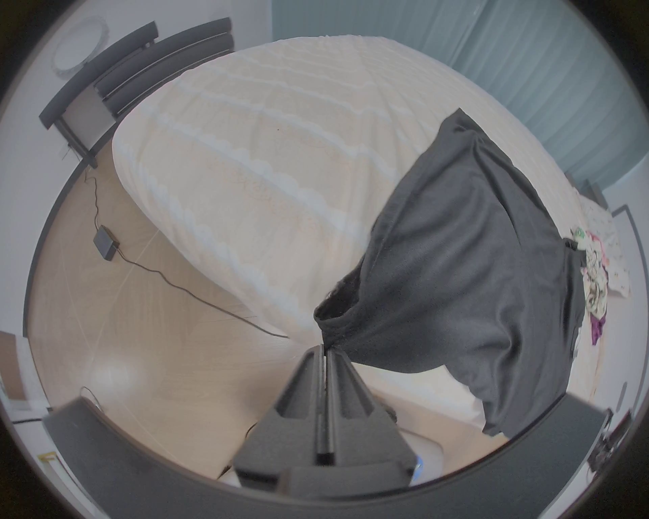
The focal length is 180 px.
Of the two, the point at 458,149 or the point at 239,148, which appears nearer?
the point at 239,148

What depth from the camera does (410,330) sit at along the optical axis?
11.4cm

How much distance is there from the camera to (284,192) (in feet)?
0.443

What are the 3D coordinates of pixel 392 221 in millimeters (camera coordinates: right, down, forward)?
(51, -28, 122)

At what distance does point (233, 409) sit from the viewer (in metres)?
0.415

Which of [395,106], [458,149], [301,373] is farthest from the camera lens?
[395,106]

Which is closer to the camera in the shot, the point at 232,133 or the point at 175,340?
the point at 232,133

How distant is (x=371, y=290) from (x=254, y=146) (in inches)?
6.58

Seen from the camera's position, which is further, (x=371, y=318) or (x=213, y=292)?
(x=213, y=292)

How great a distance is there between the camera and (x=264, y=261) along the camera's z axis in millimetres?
124

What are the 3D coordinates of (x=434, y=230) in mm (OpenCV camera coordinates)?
(90, -23, 127)

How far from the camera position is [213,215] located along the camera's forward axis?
129mm

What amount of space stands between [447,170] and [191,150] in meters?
0.283

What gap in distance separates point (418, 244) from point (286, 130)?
0.551ft

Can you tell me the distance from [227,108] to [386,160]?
21.0 cm

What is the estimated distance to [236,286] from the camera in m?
0.137

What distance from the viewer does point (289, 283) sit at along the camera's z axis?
0.122 m

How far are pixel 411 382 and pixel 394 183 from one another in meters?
0.171

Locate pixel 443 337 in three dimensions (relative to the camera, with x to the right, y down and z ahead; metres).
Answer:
(0.092, 0.060, 0.112)

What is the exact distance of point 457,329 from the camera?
0.372 ft

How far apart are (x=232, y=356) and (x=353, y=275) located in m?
0.539

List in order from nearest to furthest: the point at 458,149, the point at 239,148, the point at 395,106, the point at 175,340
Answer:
1. the point at 239,148
2. the point at 458,149
3. the point at 395,106
4. the point at 175,340

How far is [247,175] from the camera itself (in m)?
0.137
